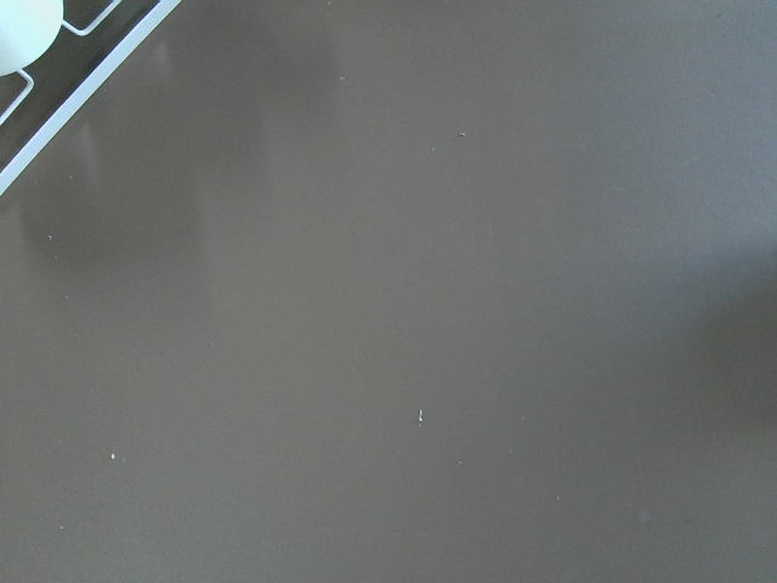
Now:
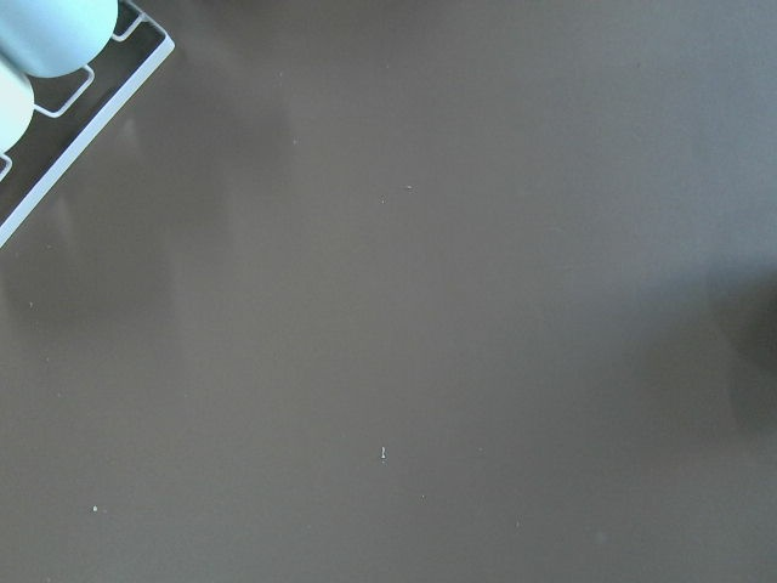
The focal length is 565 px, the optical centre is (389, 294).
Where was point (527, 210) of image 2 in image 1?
[588, 165]
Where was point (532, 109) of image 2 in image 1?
[600, 55]
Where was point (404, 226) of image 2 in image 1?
[455, 175]
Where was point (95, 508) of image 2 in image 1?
[113, 455]
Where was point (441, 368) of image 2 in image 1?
[486, 330]
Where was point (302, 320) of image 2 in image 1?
[340, 270]
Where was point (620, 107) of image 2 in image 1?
[697, 58]
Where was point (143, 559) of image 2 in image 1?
[162, 512]
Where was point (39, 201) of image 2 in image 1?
[61, 126]
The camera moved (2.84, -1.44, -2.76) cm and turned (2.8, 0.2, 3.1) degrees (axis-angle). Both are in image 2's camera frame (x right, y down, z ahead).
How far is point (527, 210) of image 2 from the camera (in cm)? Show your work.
Same point in image 1: (588, 165)
Lens distortion: small
Without the rotation = (588, 165) rotated by (-2.8, -0.2, -3.1) degrees = (577, 184)
Parallax in x = 577 − 527 = 50 px
Pixels from centre = 577 − 389 = 188 px
Depth = (focal length × move right − pixels from centre × move ahead) / parallax = (565 × 2.84 − 188 × (-2.76)) / 50 = (1604.6 − (-518.88)) / 50 = 2123.48 / 50 = 42.5 cm
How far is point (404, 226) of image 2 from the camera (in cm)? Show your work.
Same point in image 1: (455, 175)
Lens distortion: small
Without the rotation = (455, 175) rotated by (-2.8, -0.2, -3.1) degrees = (447, 200)
Parallax in x = 447 − 404 = 43 px
Pixels from centre = 447 − 389 = 58 px
Depth = (focal length × move right − pixels from centre × move ahead) / parallax = (565 × 2.84 − 58 × (-2.76)) / 43 = (1604.6 − (-160.08)) / 43 = 1764.68 / 43 = 41.0 cm
